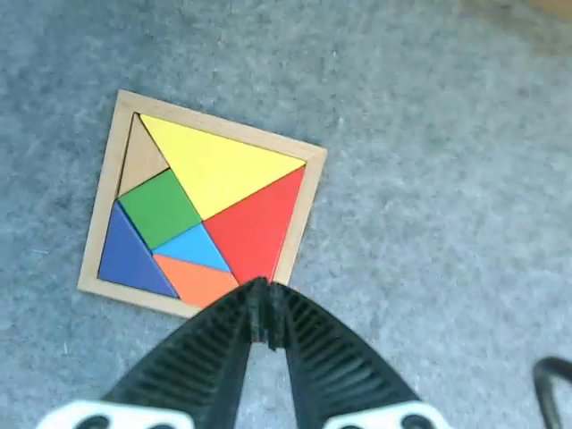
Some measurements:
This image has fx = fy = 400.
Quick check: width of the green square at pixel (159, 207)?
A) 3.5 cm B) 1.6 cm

A)

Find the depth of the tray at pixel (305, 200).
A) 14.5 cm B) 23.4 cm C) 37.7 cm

B)

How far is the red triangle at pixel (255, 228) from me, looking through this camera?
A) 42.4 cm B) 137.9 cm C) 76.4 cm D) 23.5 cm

D)

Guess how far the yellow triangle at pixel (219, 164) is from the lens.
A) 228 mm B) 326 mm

A)

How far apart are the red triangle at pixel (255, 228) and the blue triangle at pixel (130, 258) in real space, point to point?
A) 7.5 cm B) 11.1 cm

A)

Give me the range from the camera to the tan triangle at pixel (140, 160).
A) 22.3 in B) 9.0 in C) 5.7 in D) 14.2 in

B)

